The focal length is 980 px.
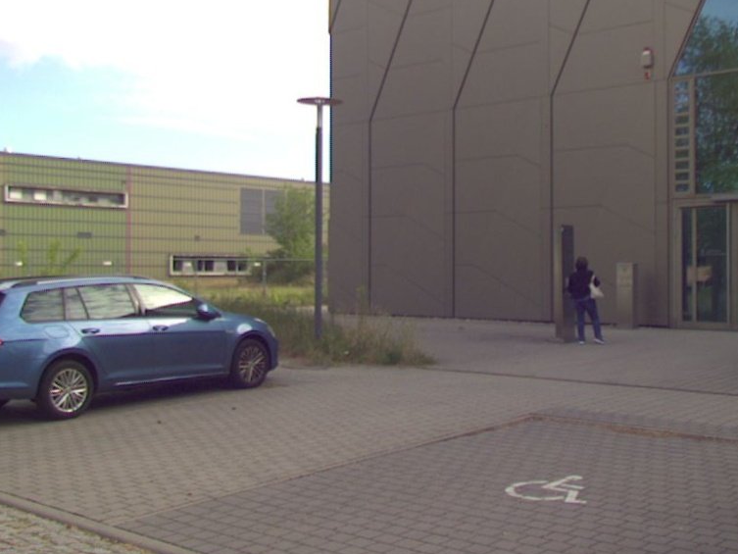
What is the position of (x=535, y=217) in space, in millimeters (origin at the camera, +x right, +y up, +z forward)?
(3718, 1286, 21569)

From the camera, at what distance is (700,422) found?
30.6 ft

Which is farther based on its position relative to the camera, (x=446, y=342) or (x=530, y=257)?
(x=530, y=257)

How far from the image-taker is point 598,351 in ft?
52.6

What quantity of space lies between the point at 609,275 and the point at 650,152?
102 inches

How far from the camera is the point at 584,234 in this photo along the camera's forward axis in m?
20.7

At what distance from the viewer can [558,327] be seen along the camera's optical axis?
1712cm

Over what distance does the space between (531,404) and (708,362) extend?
4.72 meters

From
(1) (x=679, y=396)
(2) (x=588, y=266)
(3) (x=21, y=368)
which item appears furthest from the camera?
(2) (x=588, y=266)

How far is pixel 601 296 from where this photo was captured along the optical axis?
16.7m

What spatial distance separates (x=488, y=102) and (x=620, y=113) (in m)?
3.44

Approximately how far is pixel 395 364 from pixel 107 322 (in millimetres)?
4866

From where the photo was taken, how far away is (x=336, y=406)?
10749 mm

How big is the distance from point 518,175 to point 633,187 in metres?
2.90

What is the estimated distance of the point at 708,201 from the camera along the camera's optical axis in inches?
743

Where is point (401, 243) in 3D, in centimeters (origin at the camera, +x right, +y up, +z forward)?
(83, 81, 2424)

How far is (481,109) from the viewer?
22578 mm

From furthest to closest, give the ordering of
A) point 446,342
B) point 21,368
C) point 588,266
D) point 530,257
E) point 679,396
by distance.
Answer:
point 530,257 > point 446,342 > point 588,266 > point 679,396 > point 21,368

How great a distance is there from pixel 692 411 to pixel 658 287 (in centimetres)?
988

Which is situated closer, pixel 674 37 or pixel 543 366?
pixel 543 366

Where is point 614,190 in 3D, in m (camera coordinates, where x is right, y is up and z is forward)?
(5.12, 1.74, 20.19)

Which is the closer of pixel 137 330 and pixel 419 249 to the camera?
pixel 137 330

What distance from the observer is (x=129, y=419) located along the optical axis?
10472 millimetres
